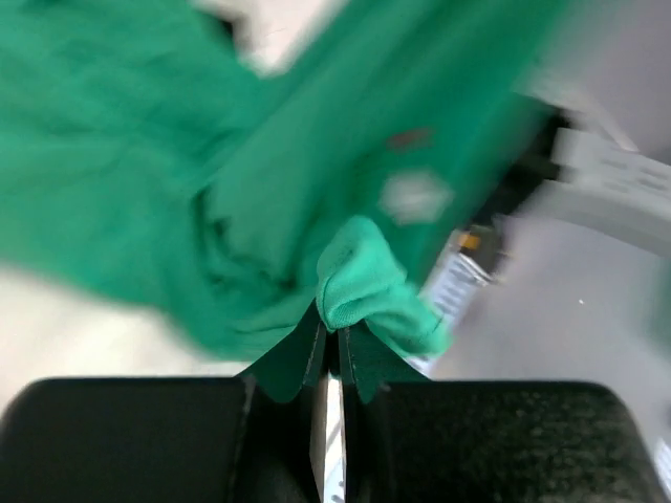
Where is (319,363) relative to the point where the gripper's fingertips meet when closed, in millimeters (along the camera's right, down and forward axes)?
(-2, 6, -60)

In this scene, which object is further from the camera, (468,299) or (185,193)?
(468,299)

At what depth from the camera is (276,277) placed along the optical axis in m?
0.312

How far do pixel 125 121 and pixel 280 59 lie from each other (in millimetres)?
152

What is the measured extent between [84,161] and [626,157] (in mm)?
400

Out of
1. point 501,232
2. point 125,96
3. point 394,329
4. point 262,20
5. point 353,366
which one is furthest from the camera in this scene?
point 501,232

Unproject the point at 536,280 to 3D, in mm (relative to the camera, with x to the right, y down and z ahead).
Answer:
(224, 25, 463)

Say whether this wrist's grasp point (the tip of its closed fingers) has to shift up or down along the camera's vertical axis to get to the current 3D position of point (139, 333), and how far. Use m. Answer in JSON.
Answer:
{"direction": "down", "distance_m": 0.038}

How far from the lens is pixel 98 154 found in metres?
0.300

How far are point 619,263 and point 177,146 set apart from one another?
0.536 meters

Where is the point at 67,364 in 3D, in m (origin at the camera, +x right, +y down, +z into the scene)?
(-0.184, 0.072, 0.277)

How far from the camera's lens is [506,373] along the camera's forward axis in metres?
0.422

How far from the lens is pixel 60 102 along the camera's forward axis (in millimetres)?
292

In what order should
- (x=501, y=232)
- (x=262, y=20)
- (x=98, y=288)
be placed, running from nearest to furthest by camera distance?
(x=98, y=288) → (x=262, y=20) → (x=501, y=232)

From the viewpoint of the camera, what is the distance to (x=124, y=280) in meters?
0.295

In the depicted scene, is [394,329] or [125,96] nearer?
[394,329]

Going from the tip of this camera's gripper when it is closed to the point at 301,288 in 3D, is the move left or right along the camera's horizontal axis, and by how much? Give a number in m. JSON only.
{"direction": "left", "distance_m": 0.026}

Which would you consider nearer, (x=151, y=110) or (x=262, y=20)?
(x=151, y=110)

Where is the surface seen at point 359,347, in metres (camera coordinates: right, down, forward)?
(0.005, 0.021, 0.096)

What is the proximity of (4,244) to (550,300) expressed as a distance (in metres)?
0.508

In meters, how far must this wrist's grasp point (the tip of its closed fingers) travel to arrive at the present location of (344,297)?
0.032

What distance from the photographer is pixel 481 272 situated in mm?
433

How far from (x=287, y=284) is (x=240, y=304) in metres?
0.039

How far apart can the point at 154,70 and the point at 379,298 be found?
30.1cm

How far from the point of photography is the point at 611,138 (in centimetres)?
56.5

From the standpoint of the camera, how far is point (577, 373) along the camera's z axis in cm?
45.9

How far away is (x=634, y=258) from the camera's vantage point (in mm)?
537
